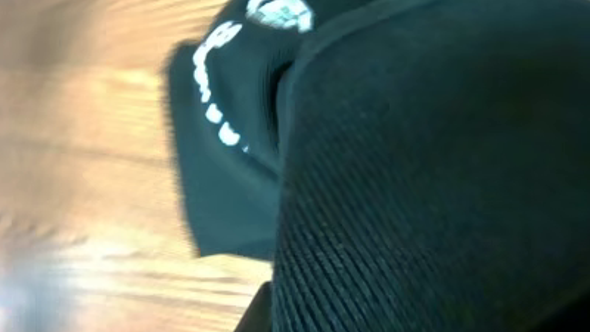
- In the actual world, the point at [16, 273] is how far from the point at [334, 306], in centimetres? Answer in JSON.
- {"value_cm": 59.1}
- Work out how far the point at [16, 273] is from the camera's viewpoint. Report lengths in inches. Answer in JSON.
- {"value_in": 21.7}
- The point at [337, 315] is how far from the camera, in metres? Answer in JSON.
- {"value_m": 0.068}
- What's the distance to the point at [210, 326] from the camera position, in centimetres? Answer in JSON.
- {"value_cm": 42.2}
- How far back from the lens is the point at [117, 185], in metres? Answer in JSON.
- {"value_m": 0.442}
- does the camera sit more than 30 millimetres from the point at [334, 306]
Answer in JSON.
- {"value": true}
